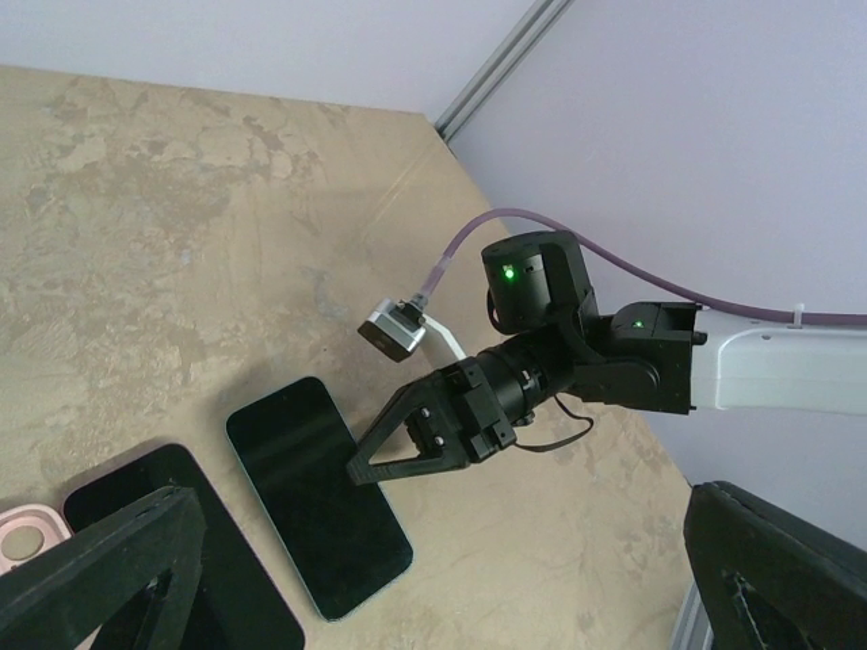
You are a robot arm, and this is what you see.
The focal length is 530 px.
Could you tell me the side and height adjustment to line the gripper up with the phone near (339, 528)? A rough figure will do. Reply in plain English. Needs 7 centimetres left and 20 centimetres down to point at the phone near (339, 528).
How much reach is still needed along the approach axis to get level with the phone near (339, 528)? A rough figure will do. Tell me briefly. Estimated 19 centimetres.
